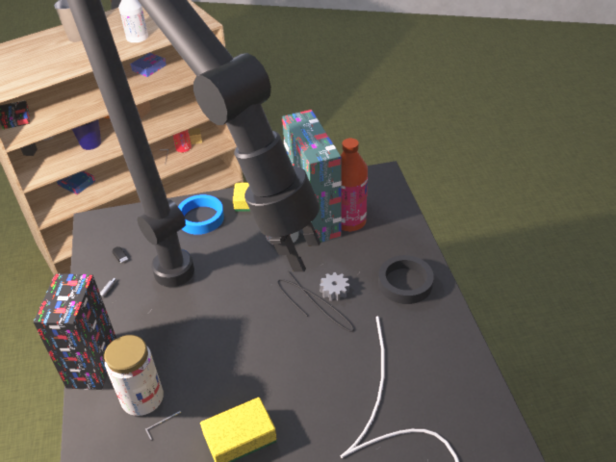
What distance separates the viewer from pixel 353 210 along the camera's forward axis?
53.31 inches

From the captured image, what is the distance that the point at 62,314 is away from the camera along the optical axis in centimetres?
103.3

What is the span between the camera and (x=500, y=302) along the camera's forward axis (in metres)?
2.193

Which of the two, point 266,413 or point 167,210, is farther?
point 167,210

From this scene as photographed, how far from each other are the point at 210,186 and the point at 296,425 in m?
1.459

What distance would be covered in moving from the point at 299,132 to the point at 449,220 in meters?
1.298

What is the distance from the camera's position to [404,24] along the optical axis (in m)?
3.543

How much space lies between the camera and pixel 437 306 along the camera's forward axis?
4.080ft

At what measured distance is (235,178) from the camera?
2.451 meters

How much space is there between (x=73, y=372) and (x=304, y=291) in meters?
0.424

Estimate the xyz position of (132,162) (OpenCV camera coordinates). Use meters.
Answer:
(-0.289, -0.113, 1.132)

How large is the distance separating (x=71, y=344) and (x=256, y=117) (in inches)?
20.31

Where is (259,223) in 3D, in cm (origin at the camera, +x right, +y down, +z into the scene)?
(-5.9, -0.9, 83.7)

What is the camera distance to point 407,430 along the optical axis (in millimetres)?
1063

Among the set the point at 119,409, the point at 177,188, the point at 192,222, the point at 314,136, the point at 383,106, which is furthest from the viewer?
the point at 383,106

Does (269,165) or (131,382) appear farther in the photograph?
(131,382)

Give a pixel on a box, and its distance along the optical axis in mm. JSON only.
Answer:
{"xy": [319, 167], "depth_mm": 1241}

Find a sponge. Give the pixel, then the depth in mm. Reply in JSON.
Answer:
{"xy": [239, 431], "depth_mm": 1035}

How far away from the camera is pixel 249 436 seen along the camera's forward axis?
102.8 centimetres
